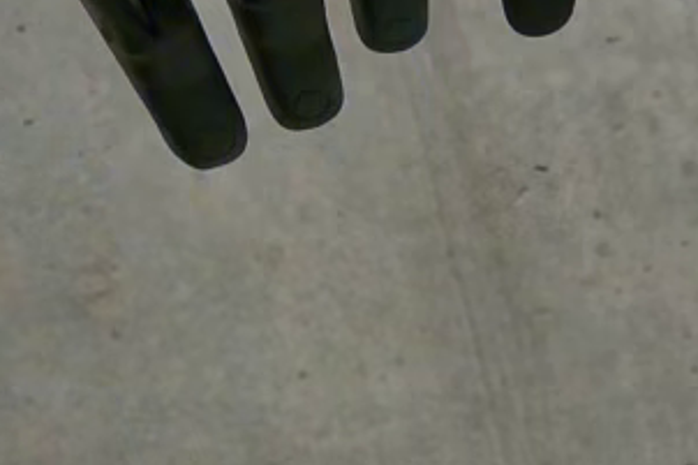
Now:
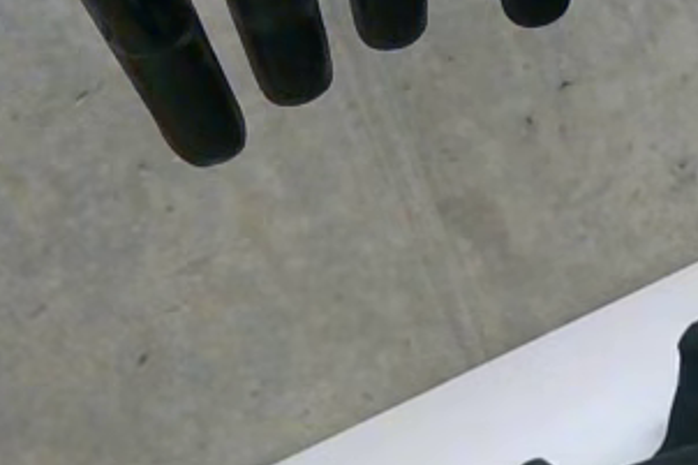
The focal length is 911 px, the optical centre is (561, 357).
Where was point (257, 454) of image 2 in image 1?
out of view
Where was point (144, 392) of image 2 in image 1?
out of view
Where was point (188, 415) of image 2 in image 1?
out of view
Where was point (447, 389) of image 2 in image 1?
out of view
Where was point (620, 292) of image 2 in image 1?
out of view
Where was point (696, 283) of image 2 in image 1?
out of view
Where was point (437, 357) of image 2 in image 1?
out of view
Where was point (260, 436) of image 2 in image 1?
out of view
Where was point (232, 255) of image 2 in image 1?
out of view
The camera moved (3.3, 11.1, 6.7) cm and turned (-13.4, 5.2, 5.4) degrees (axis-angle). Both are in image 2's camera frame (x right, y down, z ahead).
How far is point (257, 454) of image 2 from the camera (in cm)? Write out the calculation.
In image 1: out of view, so can't triangulate
Estimated depth ≈ 61.8 cm
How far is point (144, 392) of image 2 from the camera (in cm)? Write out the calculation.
In image 1: out of view, so can't triangulate
Estimated depth ≈ 58.3 cm
